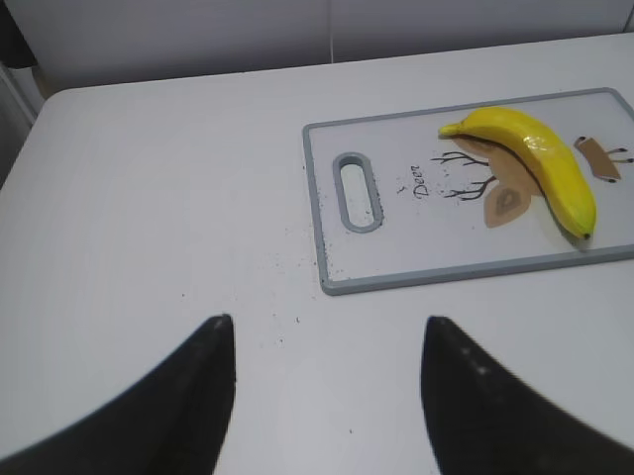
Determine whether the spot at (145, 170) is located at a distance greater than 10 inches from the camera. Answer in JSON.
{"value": true}
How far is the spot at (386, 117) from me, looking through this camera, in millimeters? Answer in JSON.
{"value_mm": 562}
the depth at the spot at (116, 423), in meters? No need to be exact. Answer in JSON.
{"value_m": 0.07}
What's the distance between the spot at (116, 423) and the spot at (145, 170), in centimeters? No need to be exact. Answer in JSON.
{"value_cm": 52}
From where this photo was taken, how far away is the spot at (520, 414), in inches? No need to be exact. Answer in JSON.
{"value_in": 3}
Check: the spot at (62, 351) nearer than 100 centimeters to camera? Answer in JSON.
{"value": true}
